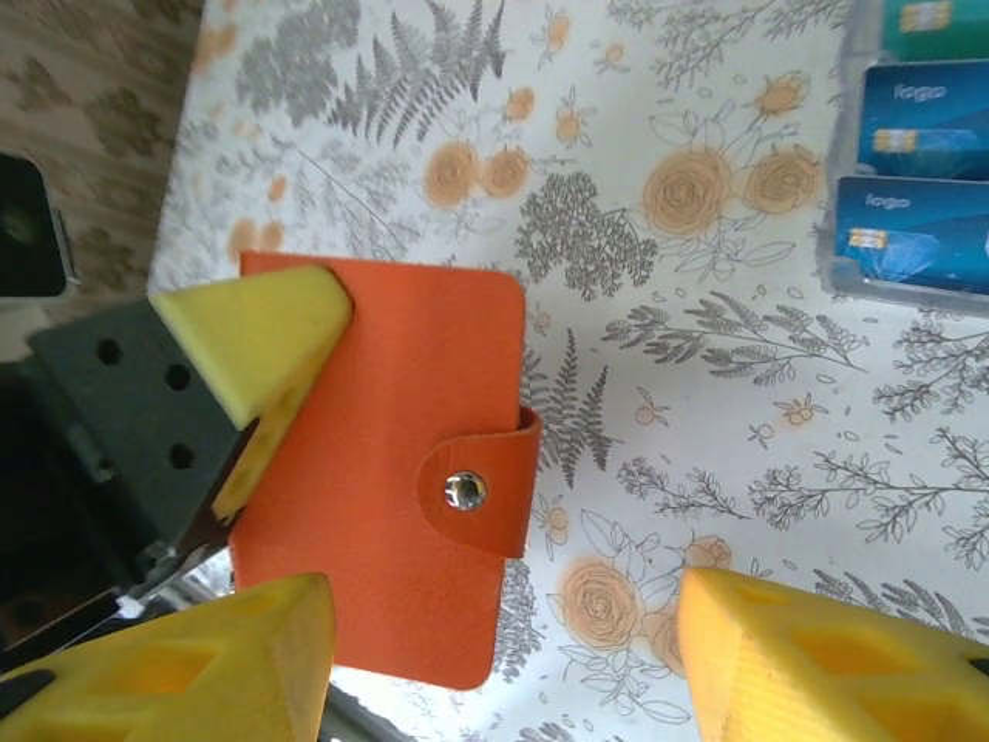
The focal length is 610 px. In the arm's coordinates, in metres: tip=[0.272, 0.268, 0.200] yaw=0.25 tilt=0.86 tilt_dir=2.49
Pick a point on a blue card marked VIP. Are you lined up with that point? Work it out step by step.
Blue card marked VIP: pixel (918, 232)
Spot straight below the gripper: (770, 527)
Offset right in the picture ≈ 0.062 m
Offset up in the picture ≈ 0.098 m
Picture right, in the arm's axes = (cos(yaw), sin(yaw)) = (cos(0.25), sin(0.25)) = (0.969, 0.247)
Picture up, in the arm's axes = (-sin(yaw), cos(yaw)) = (-0.247, 0.969)
Move = offset right × picture right + offset up × picture up = 0.062 × (0.969, 0.247) + 0.098 × (-0.247, 0.969) = (0.036, 0.110) m
Target = tip + move = (0.272, 0.268) + (0.036, 0.110) = (0.308, 0.378) m
Distance to move = √(0.036² + 0.110²) = 0.116 m
Lined up (within 0.02 m)? 0.116 ≥ 0.02, so no
